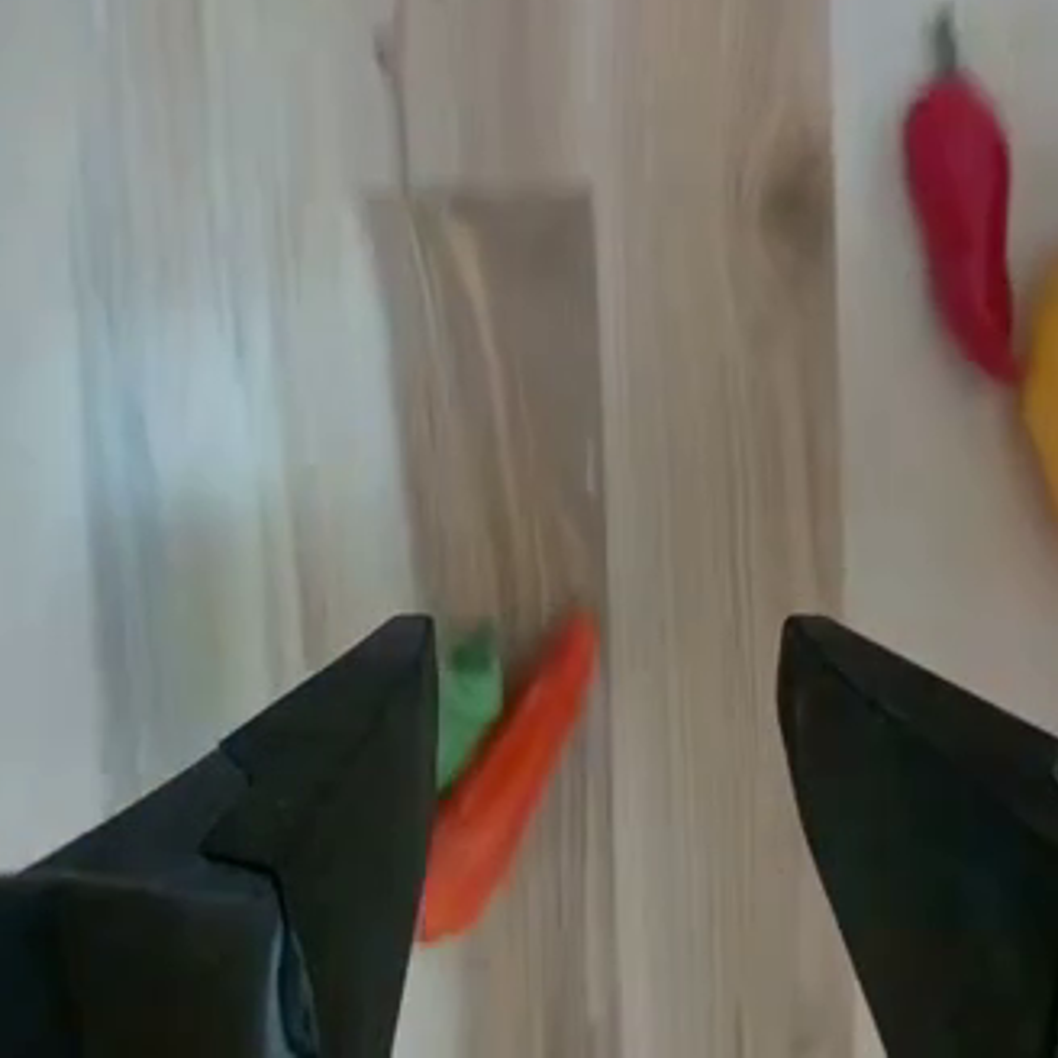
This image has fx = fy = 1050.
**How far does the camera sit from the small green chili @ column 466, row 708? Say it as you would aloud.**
Seventeen centimetres.

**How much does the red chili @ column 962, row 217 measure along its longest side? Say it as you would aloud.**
Six centimetres.

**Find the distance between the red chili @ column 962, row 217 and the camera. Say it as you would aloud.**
Eighteen centimetres.

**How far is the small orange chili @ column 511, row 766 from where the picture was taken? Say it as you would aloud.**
Seventeen centimetres.

